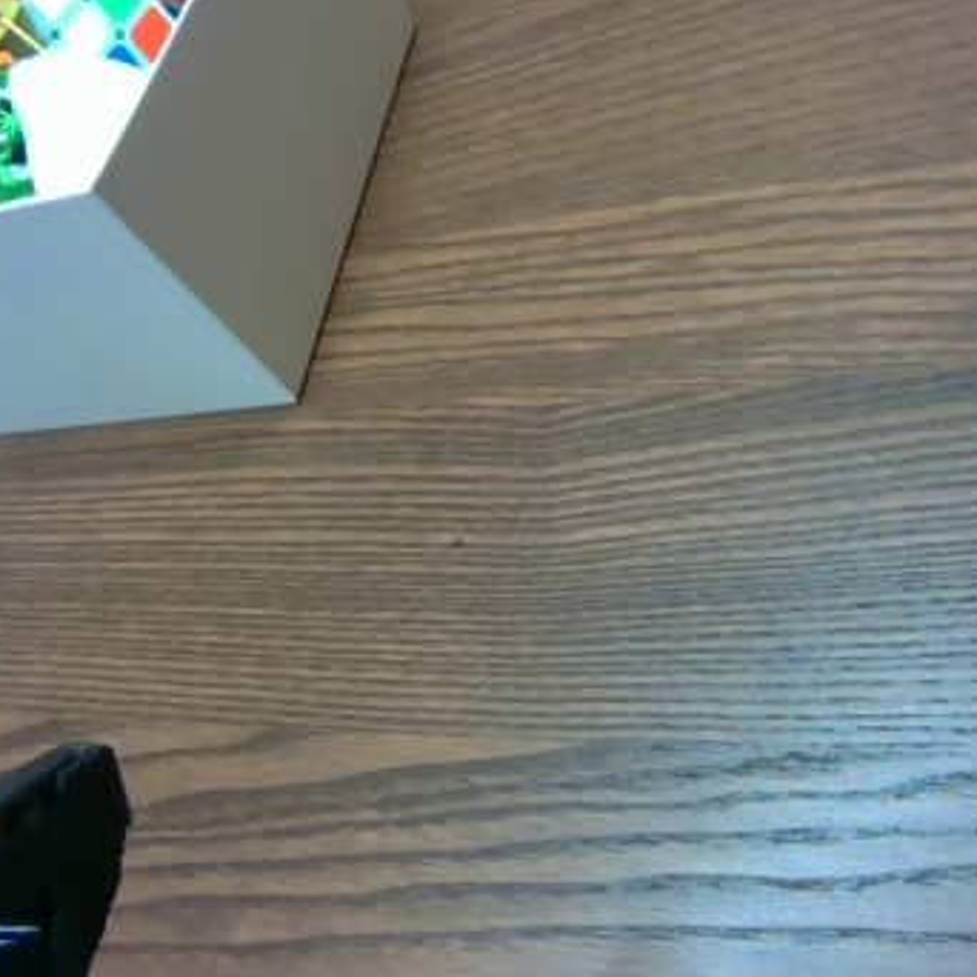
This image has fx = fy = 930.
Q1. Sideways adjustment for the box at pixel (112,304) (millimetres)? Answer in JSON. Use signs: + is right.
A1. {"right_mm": -121}

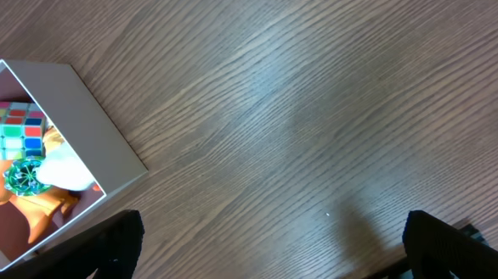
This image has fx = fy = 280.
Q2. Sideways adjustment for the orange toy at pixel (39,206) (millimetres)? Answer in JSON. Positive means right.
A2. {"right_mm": -310}

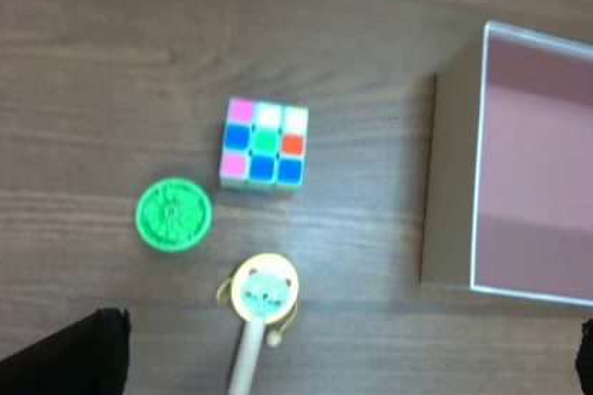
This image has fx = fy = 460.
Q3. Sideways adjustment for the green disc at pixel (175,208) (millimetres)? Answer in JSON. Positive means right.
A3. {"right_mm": -128}

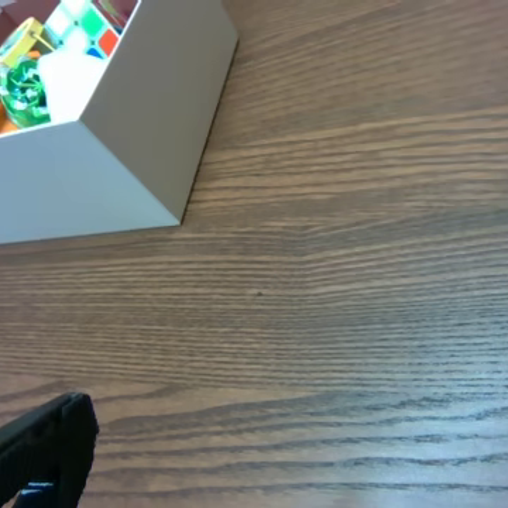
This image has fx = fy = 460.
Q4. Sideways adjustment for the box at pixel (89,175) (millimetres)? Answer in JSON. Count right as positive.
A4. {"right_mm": -121}

